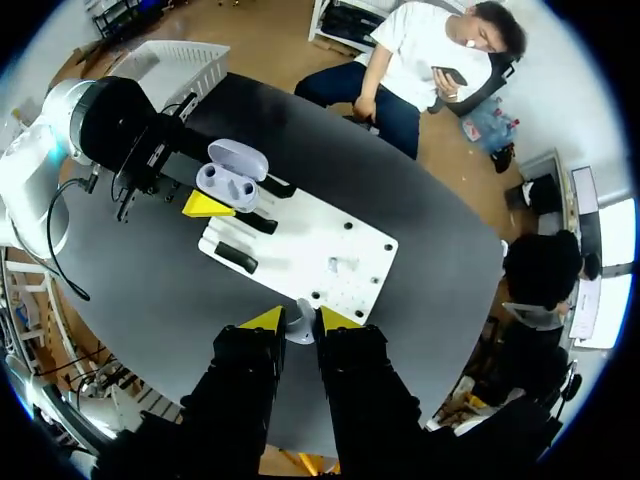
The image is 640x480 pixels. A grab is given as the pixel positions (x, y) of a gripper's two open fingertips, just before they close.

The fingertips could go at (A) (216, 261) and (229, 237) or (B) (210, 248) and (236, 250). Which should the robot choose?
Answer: A

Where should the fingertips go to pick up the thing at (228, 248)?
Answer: [[232, 270], [244, 245]]

